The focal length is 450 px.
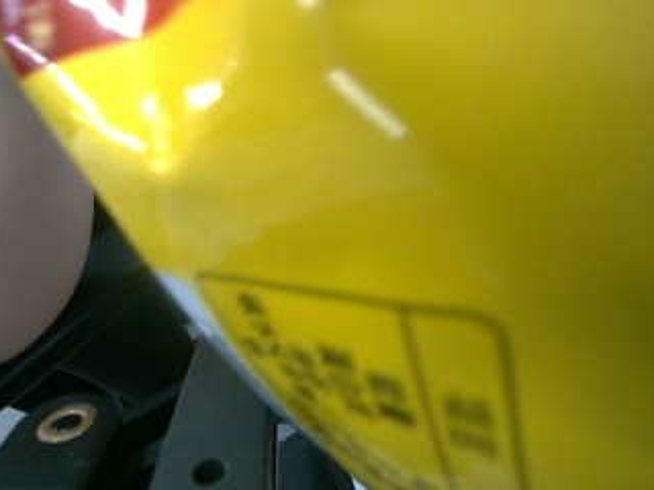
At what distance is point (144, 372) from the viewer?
12.58 inches

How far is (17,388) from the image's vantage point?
299 mm

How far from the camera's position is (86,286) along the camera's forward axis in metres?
0.278

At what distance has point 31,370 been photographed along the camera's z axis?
0.961 feet

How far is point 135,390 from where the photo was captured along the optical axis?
1.064 ft
